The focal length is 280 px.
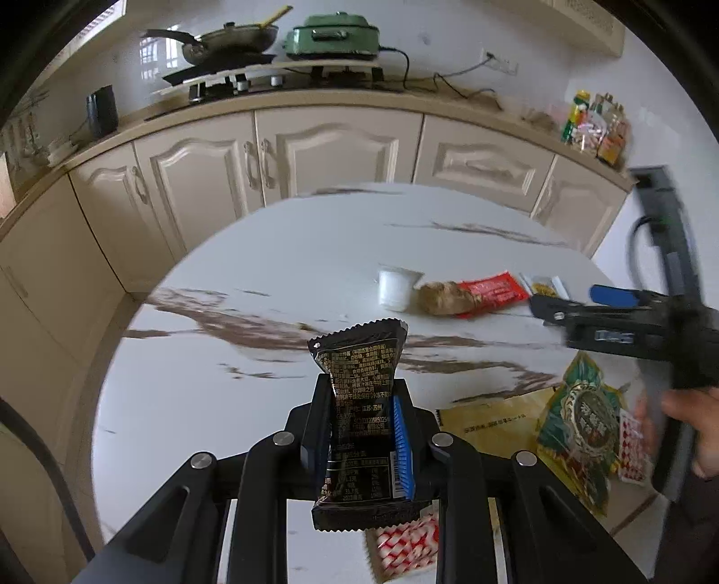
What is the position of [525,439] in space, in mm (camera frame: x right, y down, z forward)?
(102, 75, 140)

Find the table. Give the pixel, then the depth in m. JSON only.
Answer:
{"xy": [269, 269], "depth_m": 0.228}

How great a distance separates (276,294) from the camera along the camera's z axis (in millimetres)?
210

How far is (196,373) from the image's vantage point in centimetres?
16.4

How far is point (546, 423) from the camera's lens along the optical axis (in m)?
0.146

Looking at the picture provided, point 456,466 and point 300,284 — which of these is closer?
point 456,466

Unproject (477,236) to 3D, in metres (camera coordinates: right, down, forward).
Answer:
(0.130, -0.087, 0.284)

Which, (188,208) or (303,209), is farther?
(188,208)

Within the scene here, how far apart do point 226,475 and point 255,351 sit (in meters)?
0.118

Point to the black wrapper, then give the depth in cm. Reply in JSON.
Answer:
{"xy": [359, 422], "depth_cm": 10.3}

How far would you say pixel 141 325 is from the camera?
0.599ft

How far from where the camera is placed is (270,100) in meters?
0.502

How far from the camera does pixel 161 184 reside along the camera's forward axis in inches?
25.10

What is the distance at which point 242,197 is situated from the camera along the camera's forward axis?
2.332 ft

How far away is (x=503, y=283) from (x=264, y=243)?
0.220 meters

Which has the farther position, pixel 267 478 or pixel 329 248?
pixel 329 248

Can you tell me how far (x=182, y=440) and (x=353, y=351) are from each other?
12.3 centimetres

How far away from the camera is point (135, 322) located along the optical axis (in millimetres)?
183

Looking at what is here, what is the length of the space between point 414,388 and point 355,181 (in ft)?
2.146
